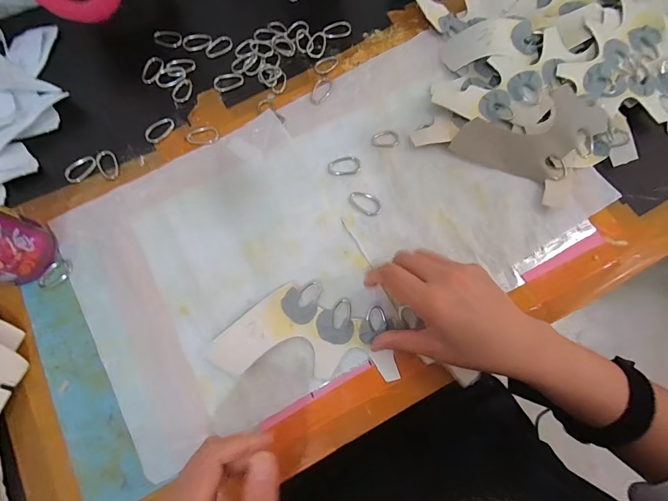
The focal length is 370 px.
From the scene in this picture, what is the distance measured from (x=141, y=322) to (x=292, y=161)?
21.7cm

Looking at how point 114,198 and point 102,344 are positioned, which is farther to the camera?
point 114,198

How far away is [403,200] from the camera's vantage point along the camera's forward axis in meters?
0.372

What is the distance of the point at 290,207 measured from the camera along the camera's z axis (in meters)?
0.370

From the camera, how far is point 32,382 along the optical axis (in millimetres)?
329

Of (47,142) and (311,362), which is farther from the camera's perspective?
(47,142)

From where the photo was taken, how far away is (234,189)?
0.375 meters

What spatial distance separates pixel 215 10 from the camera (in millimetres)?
465

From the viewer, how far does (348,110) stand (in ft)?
1.318

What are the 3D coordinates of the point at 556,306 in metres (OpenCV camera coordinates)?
(0.211, 0.053, 0.347)

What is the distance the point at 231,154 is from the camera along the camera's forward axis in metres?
0.387

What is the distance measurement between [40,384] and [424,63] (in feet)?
1.641

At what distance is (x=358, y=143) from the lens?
1.276ft

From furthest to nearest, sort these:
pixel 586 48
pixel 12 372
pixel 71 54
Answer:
pixel 71 54
pixel 586 48
pixel 12 372

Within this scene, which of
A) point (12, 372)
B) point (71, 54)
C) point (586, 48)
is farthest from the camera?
point (71, 54)

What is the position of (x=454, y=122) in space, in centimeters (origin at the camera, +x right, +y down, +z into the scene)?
(12.7, -13.5, 38.5)

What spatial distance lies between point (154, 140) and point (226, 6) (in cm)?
21.2

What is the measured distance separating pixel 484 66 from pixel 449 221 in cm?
17.6

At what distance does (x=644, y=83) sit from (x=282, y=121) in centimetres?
39.0

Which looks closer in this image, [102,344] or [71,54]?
[102,344]

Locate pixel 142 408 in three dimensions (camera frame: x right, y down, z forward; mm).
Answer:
(-170, 140, 324)

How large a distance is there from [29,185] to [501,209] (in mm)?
490

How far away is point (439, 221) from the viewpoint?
369 millimetres
